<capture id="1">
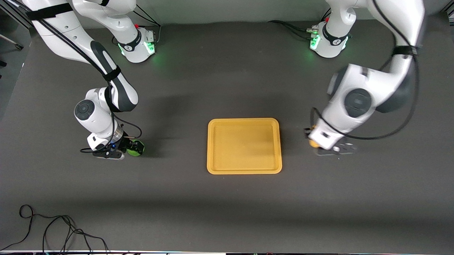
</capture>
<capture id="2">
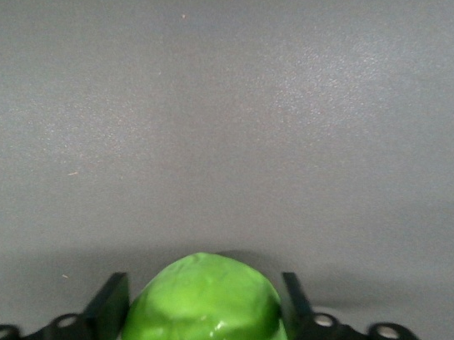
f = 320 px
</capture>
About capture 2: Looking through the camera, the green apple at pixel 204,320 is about 0.124 m away.
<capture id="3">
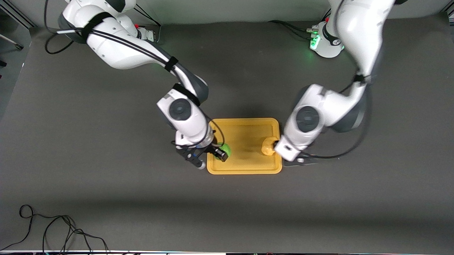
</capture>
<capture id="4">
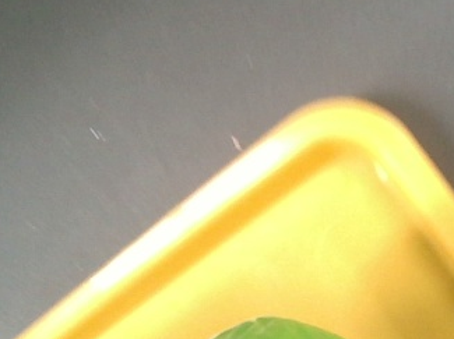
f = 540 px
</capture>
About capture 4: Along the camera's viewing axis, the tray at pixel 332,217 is 0.255 m out.
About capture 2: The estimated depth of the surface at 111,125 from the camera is 0.190 m.
